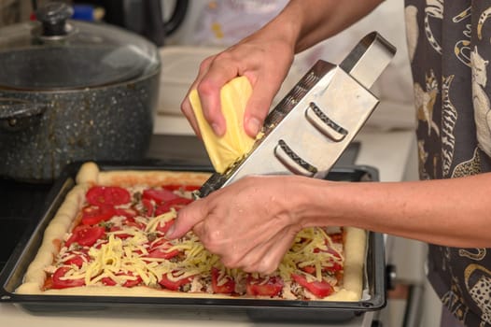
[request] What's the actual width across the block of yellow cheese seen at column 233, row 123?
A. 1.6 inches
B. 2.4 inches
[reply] B. 2.4 inches
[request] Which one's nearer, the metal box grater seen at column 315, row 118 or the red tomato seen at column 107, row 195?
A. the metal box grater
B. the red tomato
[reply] A. the metal box grater
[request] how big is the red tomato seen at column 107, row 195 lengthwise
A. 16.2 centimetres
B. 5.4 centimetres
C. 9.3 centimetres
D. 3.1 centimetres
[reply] B. 5.4 centimetres
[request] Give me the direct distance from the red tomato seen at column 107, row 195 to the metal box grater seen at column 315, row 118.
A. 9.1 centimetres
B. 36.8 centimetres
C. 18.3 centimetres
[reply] B. 36.8 centimetres
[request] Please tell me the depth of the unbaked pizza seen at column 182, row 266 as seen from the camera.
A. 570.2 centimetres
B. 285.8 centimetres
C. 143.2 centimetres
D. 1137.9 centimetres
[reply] C. 143.2 centimetres
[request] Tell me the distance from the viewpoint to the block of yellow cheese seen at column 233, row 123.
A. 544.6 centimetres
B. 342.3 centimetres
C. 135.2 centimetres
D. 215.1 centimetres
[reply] C. 135.2 centimetres
